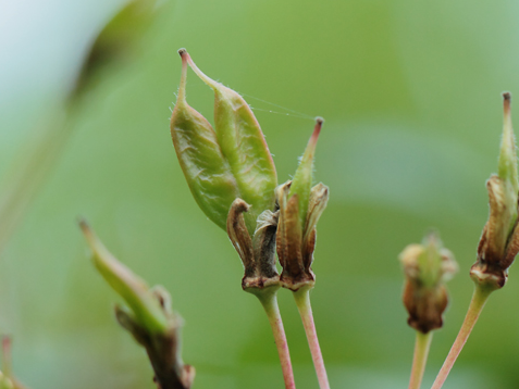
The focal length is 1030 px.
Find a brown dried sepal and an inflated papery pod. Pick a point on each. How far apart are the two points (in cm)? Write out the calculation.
Brown dried sepal: pixel (298, 236), depth ≈ 7.0 cm
Inflated papery pod: pixel (230, 173), depth ≈ 7.2 cm
Difference in the image plane ≈ 0.7 cm
Depth difference = 7.2 - 7.0 = 0.2 cm
Straight-line distance = √(difference in the image plane² + depth difference²) = √(0.7² + 0.2²) = 0.7 cm
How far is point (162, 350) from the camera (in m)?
0.07
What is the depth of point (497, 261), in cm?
7.0
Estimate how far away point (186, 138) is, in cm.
7.2
